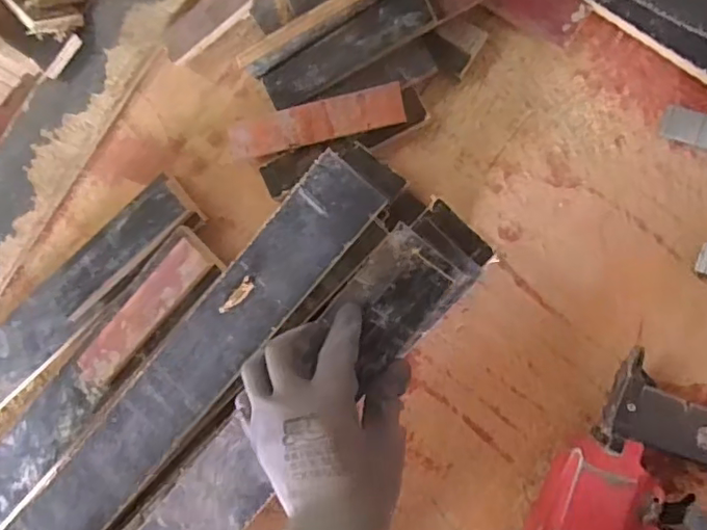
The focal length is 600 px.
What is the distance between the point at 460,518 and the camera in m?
0.553

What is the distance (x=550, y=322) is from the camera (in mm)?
537

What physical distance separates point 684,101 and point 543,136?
12.3 centimetres

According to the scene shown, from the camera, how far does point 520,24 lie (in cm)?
53.9

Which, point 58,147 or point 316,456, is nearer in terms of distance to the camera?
point 316,456

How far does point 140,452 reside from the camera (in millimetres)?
515

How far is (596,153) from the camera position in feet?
1.734

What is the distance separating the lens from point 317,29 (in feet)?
1.752

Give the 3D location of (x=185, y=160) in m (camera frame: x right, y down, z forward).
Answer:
(-0.166, -0.103, 0.604)

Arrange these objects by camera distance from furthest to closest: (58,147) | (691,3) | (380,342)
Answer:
(58,147) > (691,3) > (380,342)

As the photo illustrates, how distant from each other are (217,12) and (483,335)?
391 mm

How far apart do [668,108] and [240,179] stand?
1.303 ft

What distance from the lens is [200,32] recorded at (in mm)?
577

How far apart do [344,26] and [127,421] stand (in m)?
0.389

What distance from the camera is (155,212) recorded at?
576 millimetres

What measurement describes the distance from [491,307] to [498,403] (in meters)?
0.088

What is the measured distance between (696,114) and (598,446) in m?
0.294

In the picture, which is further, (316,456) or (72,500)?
(72,500)

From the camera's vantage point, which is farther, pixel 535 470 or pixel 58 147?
pixel 58 147

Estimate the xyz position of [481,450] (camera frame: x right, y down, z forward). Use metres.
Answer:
(0.118, 0.171, 0.548)

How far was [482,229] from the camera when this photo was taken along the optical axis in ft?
1.798

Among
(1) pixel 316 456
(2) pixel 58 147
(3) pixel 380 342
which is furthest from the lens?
(2) pixel 58 147

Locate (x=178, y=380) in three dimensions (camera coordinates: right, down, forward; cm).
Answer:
(-14.5, 9.7, 50.8)
